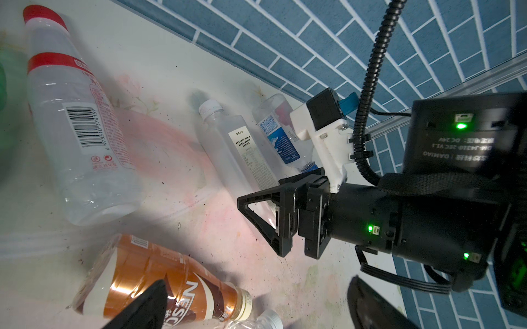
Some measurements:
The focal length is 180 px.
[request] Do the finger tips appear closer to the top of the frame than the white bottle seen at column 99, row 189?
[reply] no
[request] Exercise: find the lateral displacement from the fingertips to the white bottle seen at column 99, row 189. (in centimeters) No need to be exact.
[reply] 13 centimeters to the left
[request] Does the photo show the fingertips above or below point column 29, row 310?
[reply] above
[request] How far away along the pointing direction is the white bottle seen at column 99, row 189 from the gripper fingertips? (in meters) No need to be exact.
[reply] 0.07 meters
